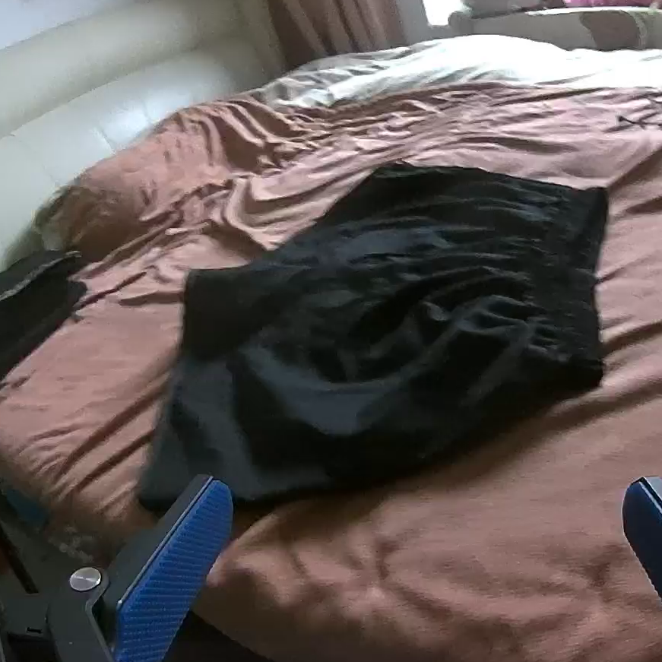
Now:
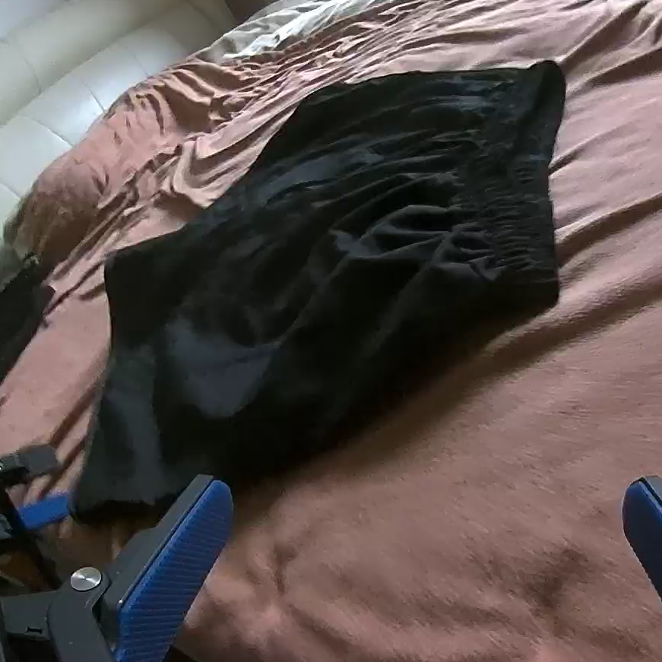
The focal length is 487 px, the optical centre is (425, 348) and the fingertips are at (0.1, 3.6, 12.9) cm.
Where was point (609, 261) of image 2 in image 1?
[638, 360]
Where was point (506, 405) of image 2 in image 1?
[565, 451]
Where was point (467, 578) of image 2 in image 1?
[542, 562]
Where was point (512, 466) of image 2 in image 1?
[572, 490]
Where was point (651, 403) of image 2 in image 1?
out of view
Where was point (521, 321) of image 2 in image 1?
[576, 394]
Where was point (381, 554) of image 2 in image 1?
[475, 546]
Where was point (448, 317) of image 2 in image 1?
[530, 384]
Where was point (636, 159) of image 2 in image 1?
[660, 283]
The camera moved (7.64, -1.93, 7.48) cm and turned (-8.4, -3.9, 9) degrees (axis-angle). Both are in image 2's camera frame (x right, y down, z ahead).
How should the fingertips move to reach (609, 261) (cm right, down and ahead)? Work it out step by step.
In image 1: (638, 360)
Lens distortion: too large to triangulate
Depth by eye ≈ 23.4 cm
Right of the camera ≈ 9.4 cm
Down from the camera ≈ -4.4 cm
Offset = (right, down, depth) - fingertips = (9.4, -4.4, 23.4) - (0.1, 3.6, 12.9) = (9.3, -8.0, 10.5) cm
Would the fingertips close on that exact spot? no
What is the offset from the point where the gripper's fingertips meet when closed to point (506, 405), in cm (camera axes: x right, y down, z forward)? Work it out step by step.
In image 1: (565, 451)
Lens distortion: too large to triangulate
Depth by eye ≈ 20.9 cm
Right of the camera = (x - centre x) * depth / focal length = (506 - 425) * 20.9 / 487 = 3.5 cm
Down from the camera = (y - centre y) * depth / focal length = (405 - 348) * 20.9 / 487 = 2.4 cm
Offset = (right, down, depth) - fingertips = (3.5, 2.4, 20.9) - (0.1, 3.6, 12.9) = (3.4, -1.2, 8.0) cm
Would the fingertips close on that exact spot? no
